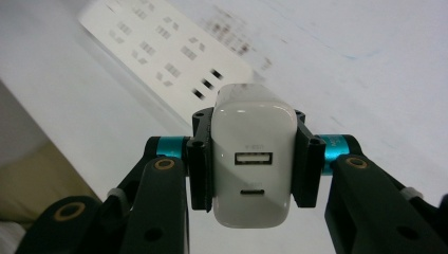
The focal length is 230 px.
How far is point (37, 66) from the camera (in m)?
0.308
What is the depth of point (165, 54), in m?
0.251
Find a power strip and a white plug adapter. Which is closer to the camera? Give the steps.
Power strip: at (174, 56), depth ≈ 24.8 cm
White plug adapter: at (254, 119), depth ≈ 8.4 cm
Comparison: 8.4 < 24.8
Closer: white plug adapter
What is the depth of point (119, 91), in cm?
28.2
